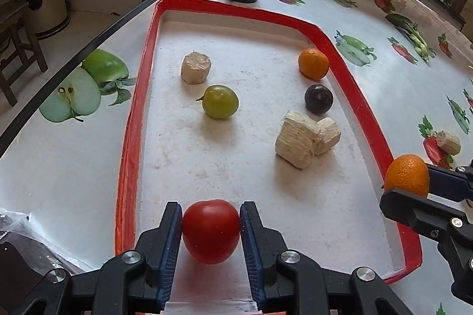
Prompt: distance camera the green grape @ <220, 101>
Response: 18 centimetres

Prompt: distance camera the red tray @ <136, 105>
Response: 16 centimetres

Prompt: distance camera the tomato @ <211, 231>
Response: 11 centimetres

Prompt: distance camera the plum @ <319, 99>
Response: 21 centimetres

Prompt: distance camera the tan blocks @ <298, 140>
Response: 16 centimetres

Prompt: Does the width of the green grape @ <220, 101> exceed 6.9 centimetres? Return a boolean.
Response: false

